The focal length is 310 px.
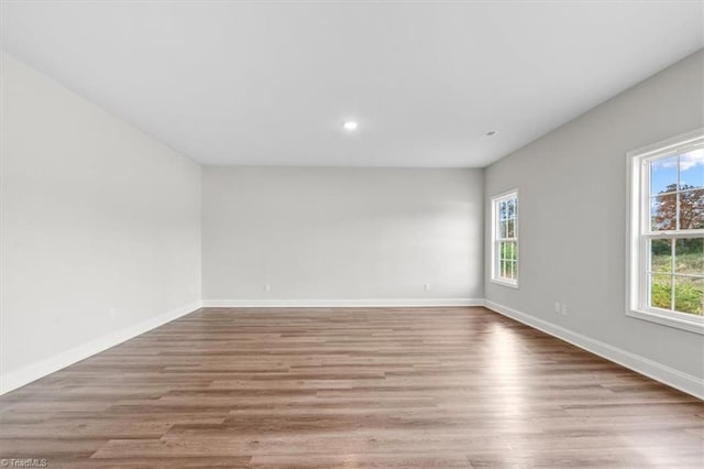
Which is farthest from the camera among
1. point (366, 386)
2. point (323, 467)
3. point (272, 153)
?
point (272, 153)

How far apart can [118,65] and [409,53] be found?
2.32m

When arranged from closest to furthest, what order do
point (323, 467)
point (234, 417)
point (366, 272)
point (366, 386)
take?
point (323, 467) → point (234, 417) → point (366, 386) → point (366, 272)

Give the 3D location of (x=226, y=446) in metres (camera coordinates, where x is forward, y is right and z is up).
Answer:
(1.79, -0.73, -1.22)

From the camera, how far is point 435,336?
3932mm

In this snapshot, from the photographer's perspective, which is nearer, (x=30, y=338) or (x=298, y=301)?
(x=30, y=338)

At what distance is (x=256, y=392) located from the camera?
2428 mm

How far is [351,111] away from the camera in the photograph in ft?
11.0

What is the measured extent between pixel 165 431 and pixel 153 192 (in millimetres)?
3435

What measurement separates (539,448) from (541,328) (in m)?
2.78

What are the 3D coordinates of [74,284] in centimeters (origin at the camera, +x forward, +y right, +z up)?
(298, -268, -48)

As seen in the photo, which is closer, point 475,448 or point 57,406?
point 475,448

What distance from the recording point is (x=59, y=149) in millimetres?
2854

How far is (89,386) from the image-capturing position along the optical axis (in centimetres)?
251

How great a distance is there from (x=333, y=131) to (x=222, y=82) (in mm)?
1527

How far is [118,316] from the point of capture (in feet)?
11.8

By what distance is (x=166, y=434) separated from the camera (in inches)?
74.5

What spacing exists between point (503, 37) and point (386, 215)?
3.92 metres

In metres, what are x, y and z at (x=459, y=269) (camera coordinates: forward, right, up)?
(5.93, 2.06, -0.66)

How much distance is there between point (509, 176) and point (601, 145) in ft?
5.95

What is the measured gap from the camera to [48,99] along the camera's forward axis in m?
2.73

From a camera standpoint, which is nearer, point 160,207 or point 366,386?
point 366,386

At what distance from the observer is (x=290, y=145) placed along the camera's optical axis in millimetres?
4566
